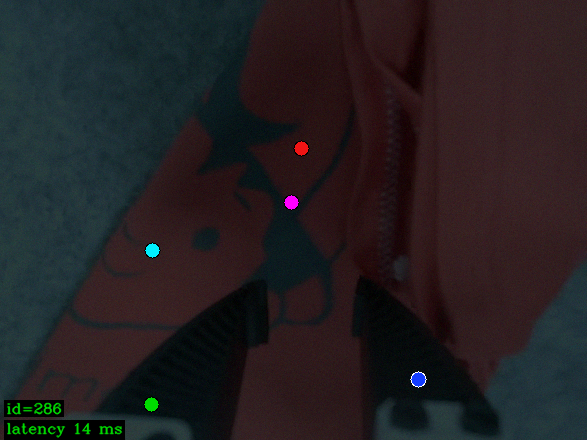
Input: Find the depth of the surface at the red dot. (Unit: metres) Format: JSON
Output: {"estimate_m": 0.153}
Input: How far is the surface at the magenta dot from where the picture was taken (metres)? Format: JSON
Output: {"estimate_m": 0.159}
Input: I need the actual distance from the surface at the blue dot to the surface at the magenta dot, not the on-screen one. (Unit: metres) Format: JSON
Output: {"estimate_m": 0.086}
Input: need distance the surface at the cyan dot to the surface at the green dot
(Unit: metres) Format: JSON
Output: {"estimate_m": 0.096}
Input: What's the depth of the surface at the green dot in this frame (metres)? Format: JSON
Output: {"estimate_m": 0.083}
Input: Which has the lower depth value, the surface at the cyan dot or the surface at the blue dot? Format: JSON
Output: {"estimate": "surface at the blue dot"}
